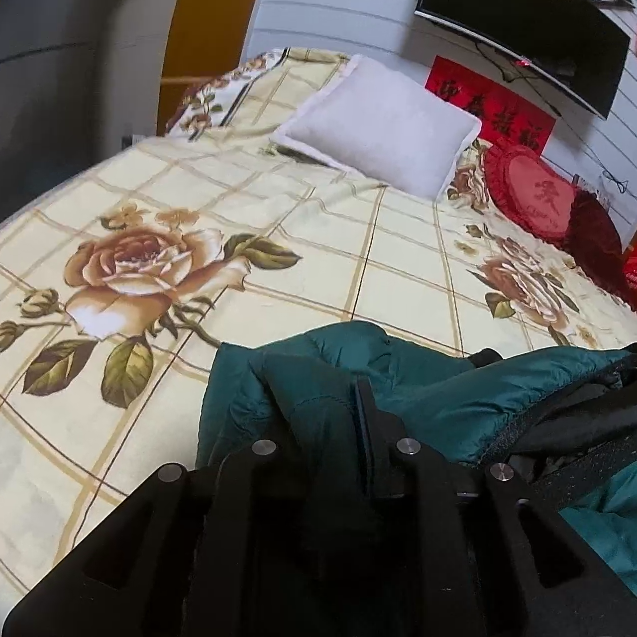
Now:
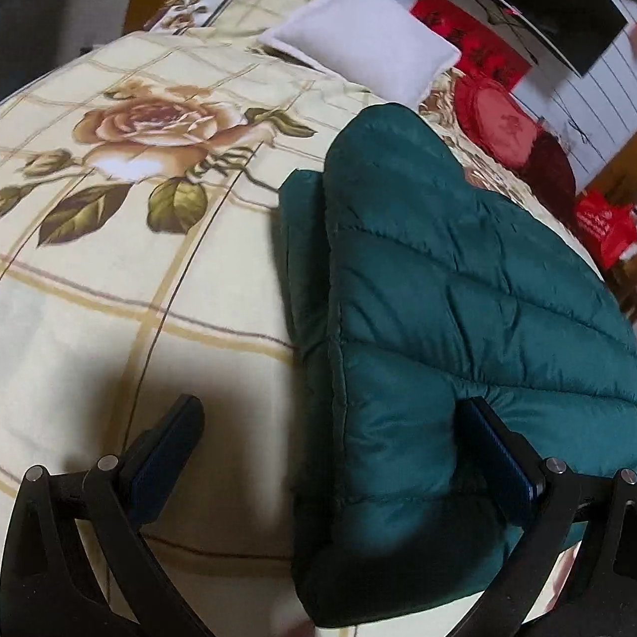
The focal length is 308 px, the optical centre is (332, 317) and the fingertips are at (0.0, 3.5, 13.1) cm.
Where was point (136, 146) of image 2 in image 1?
[110, 294]
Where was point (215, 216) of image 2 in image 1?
[155, 389]
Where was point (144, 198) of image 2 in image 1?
[102, 360]
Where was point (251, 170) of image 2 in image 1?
[205, 327]
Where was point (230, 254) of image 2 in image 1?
[162, 432]
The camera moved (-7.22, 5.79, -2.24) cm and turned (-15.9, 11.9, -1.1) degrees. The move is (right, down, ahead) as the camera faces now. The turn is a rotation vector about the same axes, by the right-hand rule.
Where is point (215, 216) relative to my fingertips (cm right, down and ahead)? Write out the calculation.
In image 1: (155, 389)
Lens distortion: too large to triangulate
Estimated depth ≈ 16.9 cm
Right of the camera ≈ -7.0 cm
Down from the camera ≈ -6.1 cm
Offset = (right, down, depth) - fingertips = (-7.0, -6.1, 16.9) - (0.0, 3.5, 13.1) = (-7.0, -9.6, 3.8) cm
Between the fingers? no
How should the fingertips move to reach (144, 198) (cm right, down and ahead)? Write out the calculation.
In image 1: (102, 360)
Lens distortion: too large to triangulate
Estimated depth ≈ 15.3 cm
Right of the camera ≈ -11.5 cm
Down from the camera ≈ -7.3 cm
Offset = (right, down, depth) - fingertips = (-11.5, -7.3, 15.3) - (0.0, 3.5, 13.1) = (-11.5, -10.8, 2.2) cm
Between the fingers? no
